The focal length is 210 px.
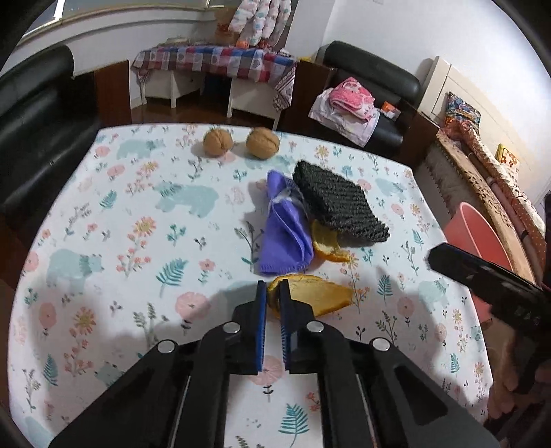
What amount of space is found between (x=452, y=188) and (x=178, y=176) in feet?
3.613

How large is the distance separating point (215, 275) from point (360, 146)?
1254 millimetres

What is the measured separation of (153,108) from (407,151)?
6.318 ft

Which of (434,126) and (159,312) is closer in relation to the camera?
(159,312)

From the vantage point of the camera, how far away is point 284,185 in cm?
18.9

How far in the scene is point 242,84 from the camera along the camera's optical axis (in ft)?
3.732

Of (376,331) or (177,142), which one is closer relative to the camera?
(376,331)

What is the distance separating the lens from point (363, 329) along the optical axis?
14.4 cm

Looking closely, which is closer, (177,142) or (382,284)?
(382,284)

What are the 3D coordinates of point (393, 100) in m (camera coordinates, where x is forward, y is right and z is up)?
(1.160, 0.892, 0.990)

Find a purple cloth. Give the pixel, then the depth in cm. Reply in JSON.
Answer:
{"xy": [284, 238], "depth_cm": 15.5}

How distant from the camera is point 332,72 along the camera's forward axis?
98.5 centimetres

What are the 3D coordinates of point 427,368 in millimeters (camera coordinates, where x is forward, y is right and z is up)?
(125, 141, -123)

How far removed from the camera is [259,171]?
226mm

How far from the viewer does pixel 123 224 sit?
0.150 meters

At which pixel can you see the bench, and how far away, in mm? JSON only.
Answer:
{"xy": [218, 62], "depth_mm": 990}

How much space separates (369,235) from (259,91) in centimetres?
135.9

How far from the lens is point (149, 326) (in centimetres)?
11.1

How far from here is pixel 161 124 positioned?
235 mm
